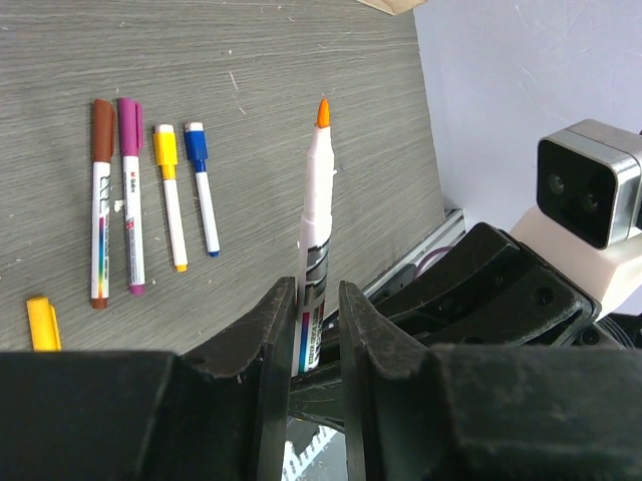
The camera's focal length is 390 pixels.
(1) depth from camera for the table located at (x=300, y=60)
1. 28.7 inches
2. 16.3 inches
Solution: 2
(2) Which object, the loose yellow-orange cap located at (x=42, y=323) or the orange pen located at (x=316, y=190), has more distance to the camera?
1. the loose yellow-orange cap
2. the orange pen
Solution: 1
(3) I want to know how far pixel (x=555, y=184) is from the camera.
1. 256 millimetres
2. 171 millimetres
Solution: 2
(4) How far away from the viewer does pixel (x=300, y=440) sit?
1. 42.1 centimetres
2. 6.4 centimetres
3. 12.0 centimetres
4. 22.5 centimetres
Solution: 1
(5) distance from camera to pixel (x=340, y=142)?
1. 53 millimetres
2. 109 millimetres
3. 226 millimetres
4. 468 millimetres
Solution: 4
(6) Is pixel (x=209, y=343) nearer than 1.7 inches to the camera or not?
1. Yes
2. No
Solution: 2
